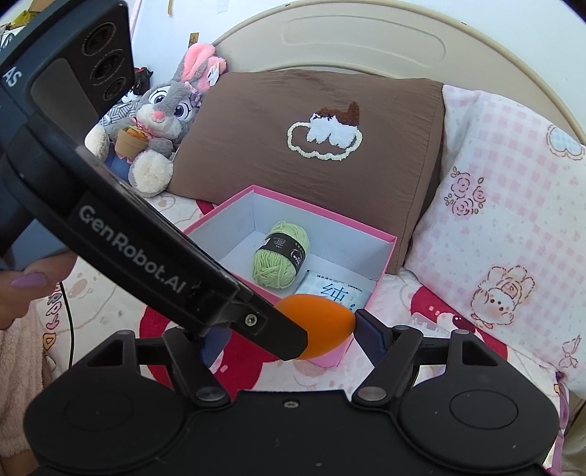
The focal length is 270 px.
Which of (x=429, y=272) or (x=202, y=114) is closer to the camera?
(x=429, y=272)

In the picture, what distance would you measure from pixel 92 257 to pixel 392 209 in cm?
45.3

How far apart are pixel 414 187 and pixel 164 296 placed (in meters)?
0.444

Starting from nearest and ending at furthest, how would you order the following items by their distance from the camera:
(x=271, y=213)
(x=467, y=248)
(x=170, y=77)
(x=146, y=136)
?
(x=467, y=248)
(x=271, y=213)
(x=146, y=136)
(x=170, y=77)

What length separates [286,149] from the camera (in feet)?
1.666

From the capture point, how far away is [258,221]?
0.562 metres

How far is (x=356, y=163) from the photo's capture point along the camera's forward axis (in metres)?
0.439

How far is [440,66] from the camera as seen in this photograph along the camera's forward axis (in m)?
0.362

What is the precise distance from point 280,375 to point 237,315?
29.5 centimetres

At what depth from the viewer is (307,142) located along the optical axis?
48.2cm

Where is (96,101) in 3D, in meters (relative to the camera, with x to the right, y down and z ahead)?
(-0.102, -0.080, 0.100)

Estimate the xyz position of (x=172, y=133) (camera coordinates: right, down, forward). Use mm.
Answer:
(-338, -347, 679)

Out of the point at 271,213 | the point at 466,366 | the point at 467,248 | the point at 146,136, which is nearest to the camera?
the point at 466,366

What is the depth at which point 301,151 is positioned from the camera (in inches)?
19.27

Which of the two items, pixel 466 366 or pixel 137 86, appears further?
pixel 137 86

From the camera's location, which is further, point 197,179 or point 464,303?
point 197,179

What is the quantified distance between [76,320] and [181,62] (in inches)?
30.23

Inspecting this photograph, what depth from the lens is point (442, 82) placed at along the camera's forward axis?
14.73 inches

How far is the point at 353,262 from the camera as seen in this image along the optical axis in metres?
0.491

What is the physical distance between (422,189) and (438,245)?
0.102 meters

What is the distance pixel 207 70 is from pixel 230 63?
0.236 ft

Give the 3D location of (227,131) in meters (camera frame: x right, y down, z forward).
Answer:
(-0.145, -0.286, 0.581)

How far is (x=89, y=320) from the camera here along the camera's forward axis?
362 millimetres
